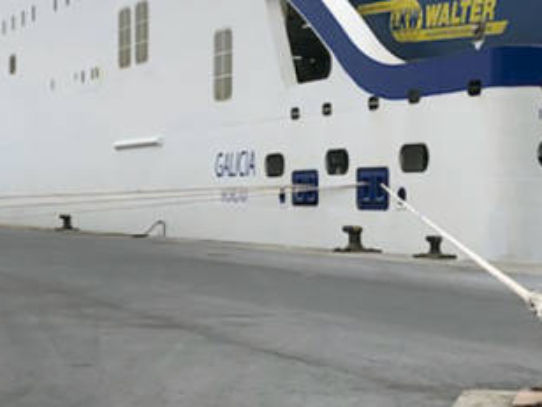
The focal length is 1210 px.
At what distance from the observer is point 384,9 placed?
25159 mm

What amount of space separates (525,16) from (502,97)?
2261 millimetres

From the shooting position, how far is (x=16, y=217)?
41654mm

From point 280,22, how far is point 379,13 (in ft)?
7.23

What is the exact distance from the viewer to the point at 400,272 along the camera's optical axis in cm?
1781

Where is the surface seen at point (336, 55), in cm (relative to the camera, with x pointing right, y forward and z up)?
(130, 2382, 291)

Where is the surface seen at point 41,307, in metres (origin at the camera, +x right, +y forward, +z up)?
(-2.30, 12.12, -1.04)

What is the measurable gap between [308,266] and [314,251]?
3.99m

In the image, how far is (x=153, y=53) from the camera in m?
31.6

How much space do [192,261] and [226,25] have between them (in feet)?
32.0

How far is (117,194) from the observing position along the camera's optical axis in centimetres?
3369

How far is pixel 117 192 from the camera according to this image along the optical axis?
3376cm

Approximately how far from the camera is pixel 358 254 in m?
21.5

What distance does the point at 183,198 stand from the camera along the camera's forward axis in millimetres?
29772

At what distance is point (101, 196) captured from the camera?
34.9 m

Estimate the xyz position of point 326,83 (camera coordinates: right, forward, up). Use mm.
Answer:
(1122, 24401, 2417)

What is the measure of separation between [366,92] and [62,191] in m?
17.1
